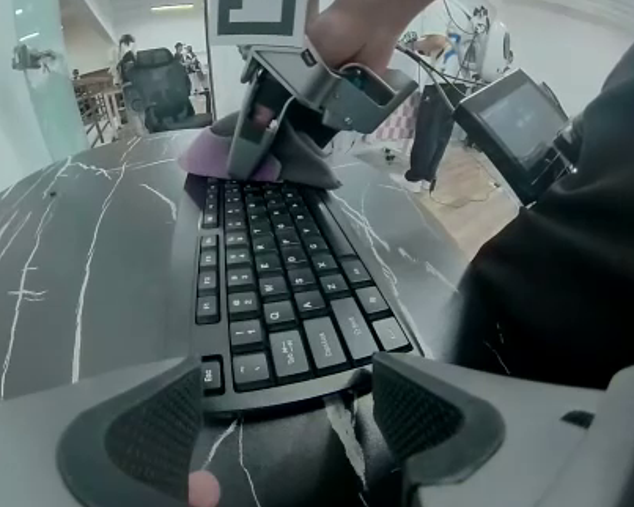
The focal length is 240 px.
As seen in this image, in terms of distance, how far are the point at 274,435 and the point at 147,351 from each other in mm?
89

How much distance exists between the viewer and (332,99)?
0.159 meters

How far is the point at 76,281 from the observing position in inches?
5.55

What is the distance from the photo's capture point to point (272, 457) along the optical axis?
0.092m

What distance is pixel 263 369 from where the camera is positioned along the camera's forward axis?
10.3 cm

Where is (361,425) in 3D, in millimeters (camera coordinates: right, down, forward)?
(24, 88, 107)

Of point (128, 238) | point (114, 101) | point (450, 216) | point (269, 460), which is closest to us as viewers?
point (269, 460)

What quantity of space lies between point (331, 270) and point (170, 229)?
0.524ft

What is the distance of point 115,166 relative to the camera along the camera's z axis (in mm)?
309

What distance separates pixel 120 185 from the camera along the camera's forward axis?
0.261 meters

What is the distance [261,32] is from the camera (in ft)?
0.362

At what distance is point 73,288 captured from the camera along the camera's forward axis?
5.33 inches

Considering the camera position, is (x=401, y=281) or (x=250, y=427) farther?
(x=401, y=281)

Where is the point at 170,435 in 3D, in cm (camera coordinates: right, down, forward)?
(-4.6, 6.0, 5.8)

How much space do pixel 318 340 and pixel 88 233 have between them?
0.254 metres

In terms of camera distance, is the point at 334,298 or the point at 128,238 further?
the point at 128,238

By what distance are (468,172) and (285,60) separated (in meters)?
3.230

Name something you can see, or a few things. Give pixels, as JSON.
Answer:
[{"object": "dark veined worktop", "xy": [27, 271]}]
